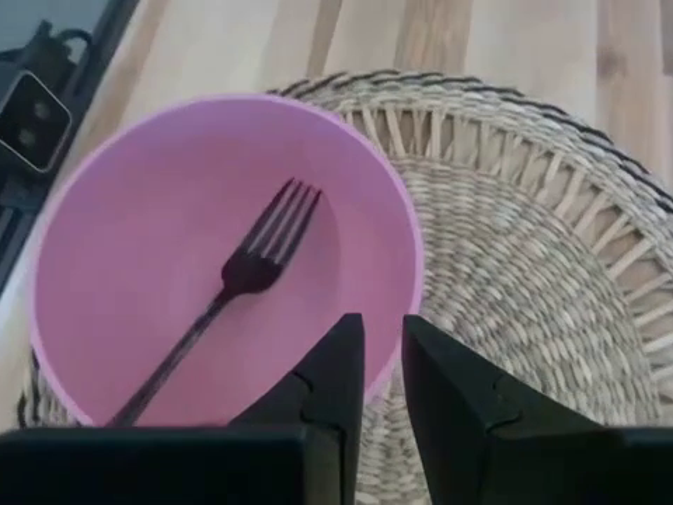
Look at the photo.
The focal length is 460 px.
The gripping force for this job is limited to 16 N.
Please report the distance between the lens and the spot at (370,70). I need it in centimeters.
The range from the camera to the spot at (370,70) is 28.8 centimeters.
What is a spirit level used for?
Checking whether a surface is level
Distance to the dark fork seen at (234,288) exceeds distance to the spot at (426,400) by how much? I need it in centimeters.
Depth-wise, the dark fork seen at (234,288) exceeds the spot at (426,400) by 13.9 centimeters.
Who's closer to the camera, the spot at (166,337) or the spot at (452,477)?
In the depth comparison of the spot at (166,337) and the spot at (452,477), the closer one is the spot at (452,477).
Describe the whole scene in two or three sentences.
A pink bowl holding a dark fork sits partly on a round woven mat on a wooden surface. Two black gripper fingers reach in from the bottom of the view. Some dark equipment is partly visible at the left edge.
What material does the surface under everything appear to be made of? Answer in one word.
Wood
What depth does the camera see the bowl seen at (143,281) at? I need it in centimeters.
The range from the camera to the bowl seen at (143,281) is 21.6 centimeters.
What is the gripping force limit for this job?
The gripping force limit is 16 N.
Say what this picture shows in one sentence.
A dark fork lies in a pink bowl on a round woven mat, with black gripper fingers in front.
